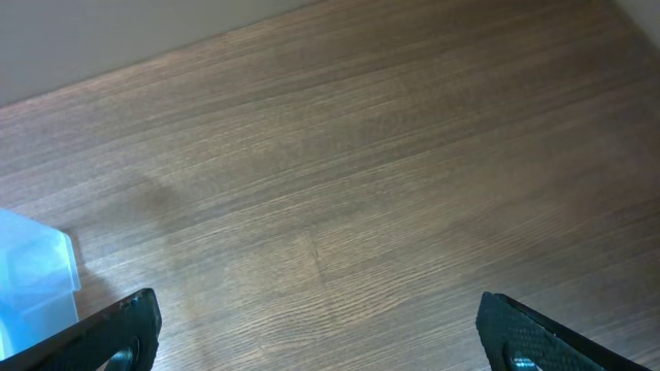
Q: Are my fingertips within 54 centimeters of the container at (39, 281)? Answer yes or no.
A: yes
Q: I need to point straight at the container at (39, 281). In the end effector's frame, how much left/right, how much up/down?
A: 24.2 centimeters to the left; 11.9 centimeters down
